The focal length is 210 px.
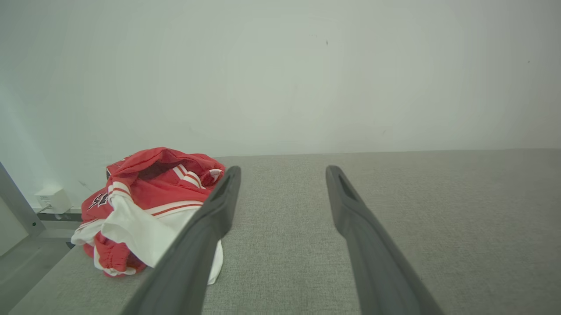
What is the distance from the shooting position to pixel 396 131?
2.053 ft

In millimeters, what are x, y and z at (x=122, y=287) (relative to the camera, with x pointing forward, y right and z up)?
(221, -172, -132)

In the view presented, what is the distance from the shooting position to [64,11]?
522 mm

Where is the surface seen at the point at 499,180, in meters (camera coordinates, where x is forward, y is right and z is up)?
(0.340, 0.368, -0.024)

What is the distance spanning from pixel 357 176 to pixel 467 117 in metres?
0.497

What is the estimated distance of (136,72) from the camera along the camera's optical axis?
58.2cm

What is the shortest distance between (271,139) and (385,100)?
34.4 centimetres

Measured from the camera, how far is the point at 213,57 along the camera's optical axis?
563 mm

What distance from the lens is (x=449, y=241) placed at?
24.0cm

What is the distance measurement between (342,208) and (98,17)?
0.790 m

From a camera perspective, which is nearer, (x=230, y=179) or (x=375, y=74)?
(x=230, y=179)

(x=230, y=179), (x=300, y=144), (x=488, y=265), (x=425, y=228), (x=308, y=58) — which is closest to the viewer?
(x=230, y=179)

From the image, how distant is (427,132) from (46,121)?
120.3cm

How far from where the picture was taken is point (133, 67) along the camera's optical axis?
22.70 inches

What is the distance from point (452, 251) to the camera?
0.229 metres

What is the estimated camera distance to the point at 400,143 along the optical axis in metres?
0.641

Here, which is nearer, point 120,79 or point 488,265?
point 488,265

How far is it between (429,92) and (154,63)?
0.767m

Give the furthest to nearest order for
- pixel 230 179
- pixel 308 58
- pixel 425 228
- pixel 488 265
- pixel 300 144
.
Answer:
pixel 300 144 > pixel 308 58 > pixel 425 228 > pixel 488 265 > pixel 230 179

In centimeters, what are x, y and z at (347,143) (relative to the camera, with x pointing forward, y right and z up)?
(64.7, 20.4, 7.0)

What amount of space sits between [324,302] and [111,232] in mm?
207

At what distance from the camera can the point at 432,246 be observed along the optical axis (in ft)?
0.774

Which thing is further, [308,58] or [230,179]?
[308,58]
